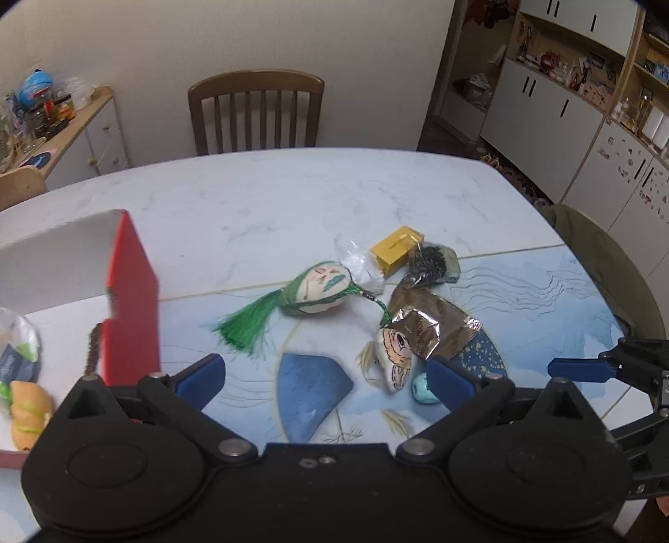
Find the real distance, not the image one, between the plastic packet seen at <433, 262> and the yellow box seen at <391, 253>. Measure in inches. 2.0
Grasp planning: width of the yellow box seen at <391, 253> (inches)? 1.4
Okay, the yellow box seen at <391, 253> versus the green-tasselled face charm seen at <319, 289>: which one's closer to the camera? green-tasselled face charm
